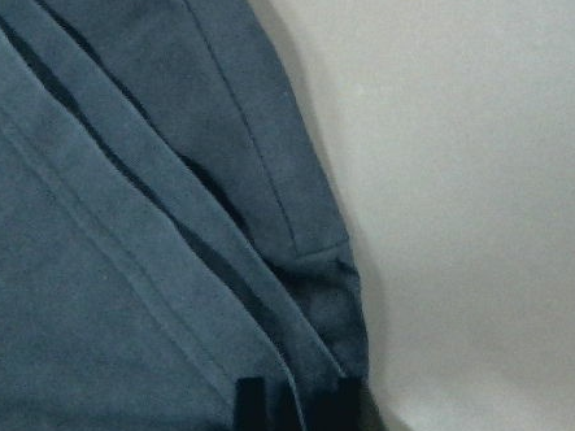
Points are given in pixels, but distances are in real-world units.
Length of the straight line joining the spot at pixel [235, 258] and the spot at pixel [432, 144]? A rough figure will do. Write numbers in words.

seven centimetres

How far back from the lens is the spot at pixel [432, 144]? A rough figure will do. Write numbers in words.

eighteen centimetres

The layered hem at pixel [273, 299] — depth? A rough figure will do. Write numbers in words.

seventeen centimetres

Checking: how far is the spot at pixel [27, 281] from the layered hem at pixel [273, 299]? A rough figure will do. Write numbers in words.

eight centimetres

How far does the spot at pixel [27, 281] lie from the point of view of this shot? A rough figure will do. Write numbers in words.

eighteen centimetres

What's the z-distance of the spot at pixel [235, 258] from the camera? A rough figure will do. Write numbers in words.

seventeen centimetres

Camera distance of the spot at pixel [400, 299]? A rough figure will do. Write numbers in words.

eighteen centimetres

